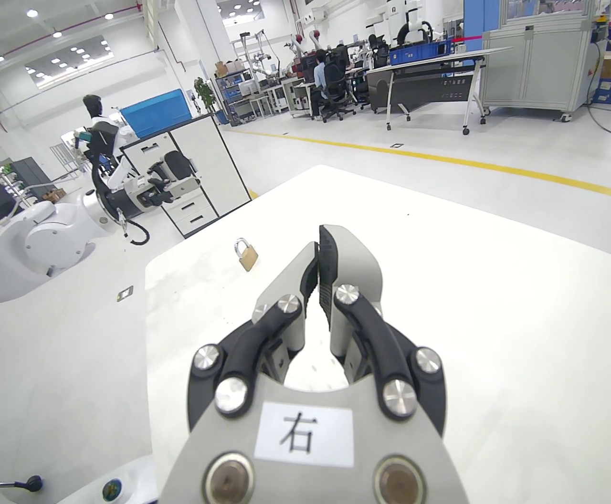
Input: Is the separation between the spot at pixel (x=404, y=310) and the camera under 50 centimetres?
Output: yes
Input: How far from the camera would you say the spot at pixel (x=426, y=49) is? Use centimetres. Number only.
Output: 248.1
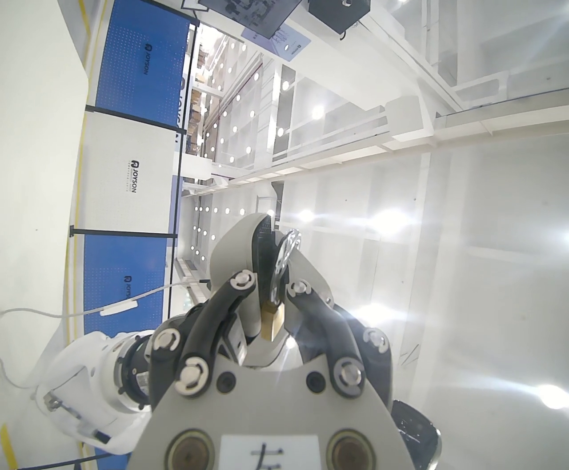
Input: Is the separation between the spot at pixel (x=446, y=231) and the camera under 400 centimetres?
Output: no
Input: How far from the camera would you say the spot at pixel (x=182, y=79) is? Use centimetres. Number only.
Output: 265.4
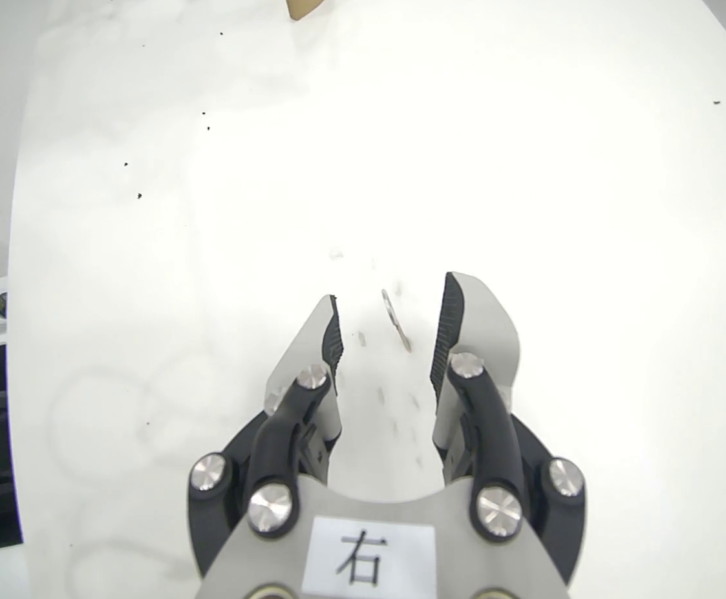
Input: Is the separation between the spot at pixel (x=255, y=347) and the camera under 10 centimetres?
Output: no
Input: How far from the camera would you say the spot at pixel (x=209, y=366) is? Use centimetres. Number only.
Output: 16.3
